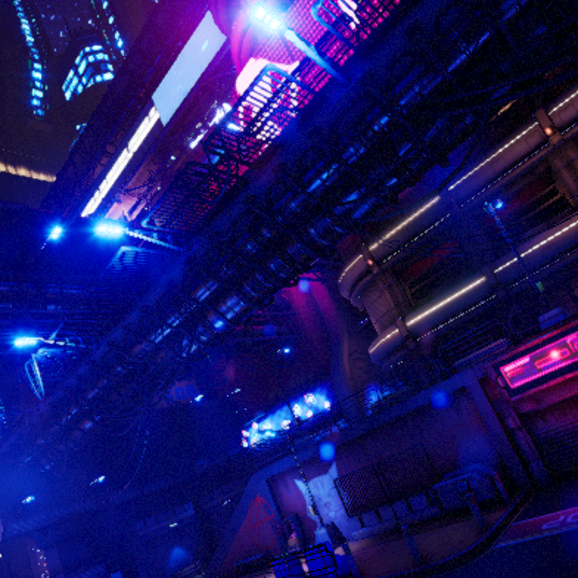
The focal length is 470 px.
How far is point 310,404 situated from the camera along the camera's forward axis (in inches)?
1490

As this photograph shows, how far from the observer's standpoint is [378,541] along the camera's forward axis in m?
17.2

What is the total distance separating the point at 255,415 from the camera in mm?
42909

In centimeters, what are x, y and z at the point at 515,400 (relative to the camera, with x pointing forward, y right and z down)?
(1586, 802, 397)

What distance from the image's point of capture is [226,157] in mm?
12882

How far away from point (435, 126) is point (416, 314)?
12.2m

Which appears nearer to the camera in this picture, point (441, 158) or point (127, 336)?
point (441, 158)

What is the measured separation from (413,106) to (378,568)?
13460 mm

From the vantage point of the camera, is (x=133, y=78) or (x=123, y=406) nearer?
(x=123, y=406)

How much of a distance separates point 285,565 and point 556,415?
1109cm

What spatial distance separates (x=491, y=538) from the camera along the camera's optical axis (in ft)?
38.8

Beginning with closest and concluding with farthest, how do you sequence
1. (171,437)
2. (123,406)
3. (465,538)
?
(465,538) < (123,406) < (171,437)

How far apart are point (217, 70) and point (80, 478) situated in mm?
37005

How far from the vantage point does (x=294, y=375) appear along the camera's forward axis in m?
40.2

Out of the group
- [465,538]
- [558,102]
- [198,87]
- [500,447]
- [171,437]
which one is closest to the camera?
[465,538]

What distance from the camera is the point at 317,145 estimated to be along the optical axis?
14971 millimetres

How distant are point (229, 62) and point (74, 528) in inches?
1600

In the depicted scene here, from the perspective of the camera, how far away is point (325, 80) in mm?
27915

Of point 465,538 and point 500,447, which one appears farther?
point 500,447

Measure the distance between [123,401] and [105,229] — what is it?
12261mm

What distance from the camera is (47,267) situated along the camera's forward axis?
87.1 ft

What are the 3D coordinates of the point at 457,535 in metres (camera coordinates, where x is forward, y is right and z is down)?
(13.09, 5.12, 7.48)

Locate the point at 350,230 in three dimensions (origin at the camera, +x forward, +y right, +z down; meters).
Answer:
(15.23, 1.97, -1.73)
